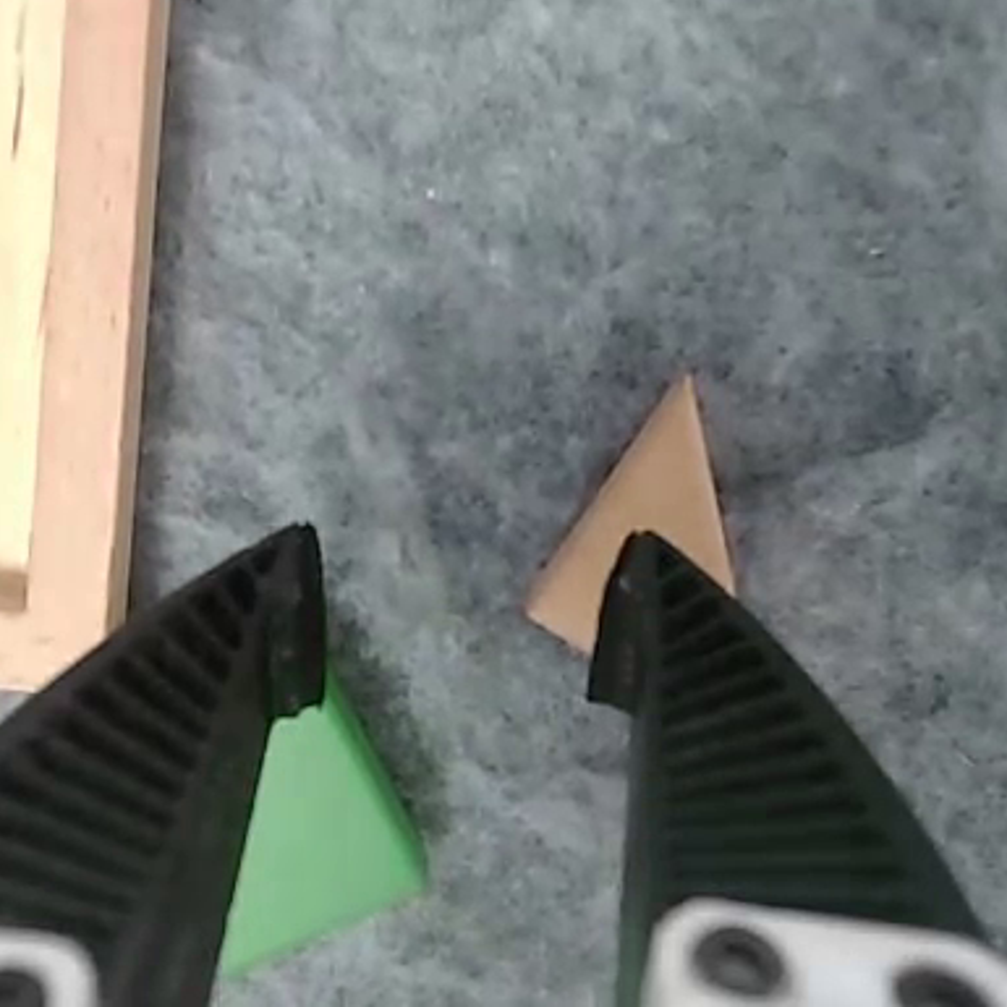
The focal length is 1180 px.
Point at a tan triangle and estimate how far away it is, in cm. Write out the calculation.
Pixel: (660, 490)
Edge pixels: (600, 491), (734, 586)
Size in pixels = sqrt((734 - 600)^2 + (586 - 491)^2) = 164 px
True size: about 2.0 cm
Distance from the camera = focal length * true size / size in pixels = 1180 * 2.0 / 164 = 14.4 cm
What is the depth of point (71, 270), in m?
0.136
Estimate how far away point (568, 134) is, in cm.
14.3
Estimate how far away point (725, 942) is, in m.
0.072
